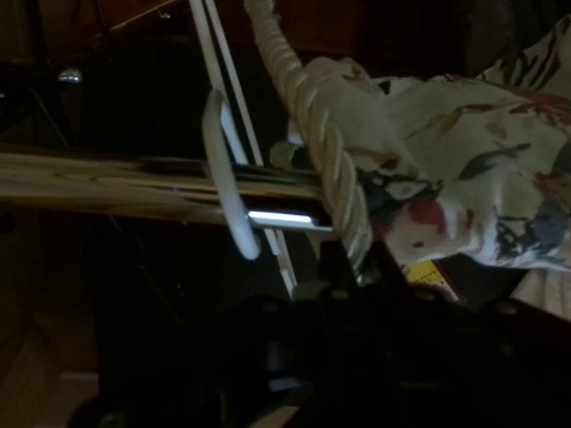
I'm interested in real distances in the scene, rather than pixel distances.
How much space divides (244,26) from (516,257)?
0.859 metres

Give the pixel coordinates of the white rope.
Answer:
(324, 132)

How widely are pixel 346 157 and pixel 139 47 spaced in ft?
1.291

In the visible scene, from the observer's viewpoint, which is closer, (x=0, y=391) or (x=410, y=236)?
(x=410, y=236)

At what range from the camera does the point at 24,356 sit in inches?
28.81

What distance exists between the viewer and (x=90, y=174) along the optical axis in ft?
0.489

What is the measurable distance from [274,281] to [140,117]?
10.94 inches

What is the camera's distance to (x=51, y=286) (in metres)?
0.798

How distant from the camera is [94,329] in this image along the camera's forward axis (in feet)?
2.226

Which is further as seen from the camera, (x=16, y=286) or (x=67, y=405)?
(x=67, y=405)

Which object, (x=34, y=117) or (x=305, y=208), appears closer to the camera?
(x=305, y=208)

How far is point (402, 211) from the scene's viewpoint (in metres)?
0.162

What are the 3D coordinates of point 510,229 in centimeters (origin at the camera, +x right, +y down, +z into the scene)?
(7.5, 0.5, 16.6)

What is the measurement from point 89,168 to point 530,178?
15.4 centimetres

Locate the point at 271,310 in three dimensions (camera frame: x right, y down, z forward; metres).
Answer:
(-0.003, 0.023, 0.118)

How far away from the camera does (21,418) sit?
719mm

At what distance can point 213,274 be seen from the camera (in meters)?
0.647

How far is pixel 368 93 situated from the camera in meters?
0.196
